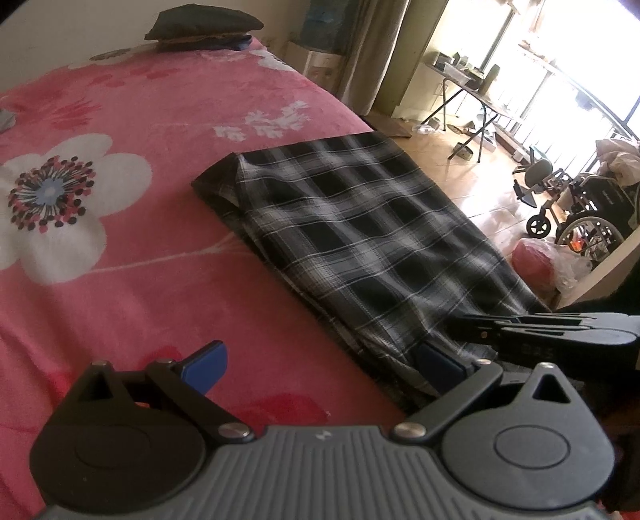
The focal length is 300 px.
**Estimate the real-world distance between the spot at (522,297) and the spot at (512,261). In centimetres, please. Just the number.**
119.1

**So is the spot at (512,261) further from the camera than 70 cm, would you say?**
Yes.

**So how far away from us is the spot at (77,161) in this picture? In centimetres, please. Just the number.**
25.9

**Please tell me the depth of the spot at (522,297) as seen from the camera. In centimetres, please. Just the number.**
27.0

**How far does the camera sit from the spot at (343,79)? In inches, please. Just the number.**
57.5

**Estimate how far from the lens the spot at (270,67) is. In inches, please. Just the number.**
20.8

